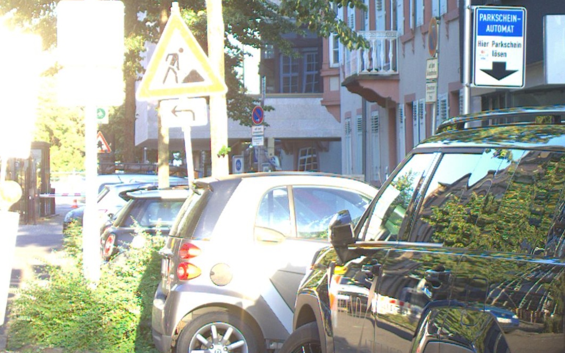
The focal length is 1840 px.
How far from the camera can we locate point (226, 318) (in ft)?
42.1

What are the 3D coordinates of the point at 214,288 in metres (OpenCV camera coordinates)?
(-0.48, 0.78, 12.92)

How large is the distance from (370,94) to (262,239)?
34.4m

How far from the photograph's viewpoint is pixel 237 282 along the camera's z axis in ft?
42.4

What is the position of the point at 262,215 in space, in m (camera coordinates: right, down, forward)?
(-0.14, 0.27, 13.07)

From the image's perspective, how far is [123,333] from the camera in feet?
51.6

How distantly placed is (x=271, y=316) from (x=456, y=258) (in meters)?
5.42

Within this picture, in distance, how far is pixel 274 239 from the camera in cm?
1299

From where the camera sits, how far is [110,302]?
52.7ft

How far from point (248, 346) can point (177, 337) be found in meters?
0.55

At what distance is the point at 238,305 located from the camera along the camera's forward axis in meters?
12.9

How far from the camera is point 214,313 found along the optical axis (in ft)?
43.0

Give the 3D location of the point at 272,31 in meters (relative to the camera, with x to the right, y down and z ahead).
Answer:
(-0.24, -3.40, 43.61)

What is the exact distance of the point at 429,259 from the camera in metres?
7.65

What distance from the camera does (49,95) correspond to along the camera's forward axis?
17.2 meters
